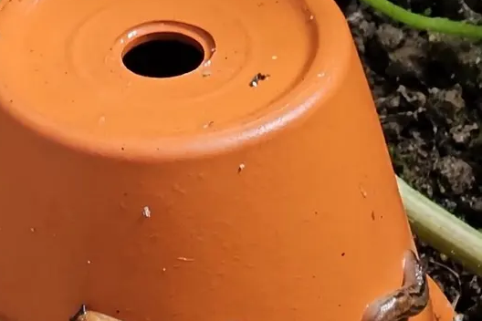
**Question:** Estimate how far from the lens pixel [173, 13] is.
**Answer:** 18.1 inches

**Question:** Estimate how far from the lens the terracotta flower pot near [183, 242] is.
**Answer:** 16.8 inches

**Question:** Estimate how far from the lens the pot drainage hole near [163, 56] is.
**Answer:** 18.4 inches

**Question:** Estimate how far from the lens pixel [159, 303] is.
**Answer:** 17.0 inches

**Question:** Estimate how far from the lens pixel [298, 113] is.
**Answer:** 16.7 inches

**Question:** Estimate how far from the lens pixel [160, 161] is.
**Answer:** 16.4 inches

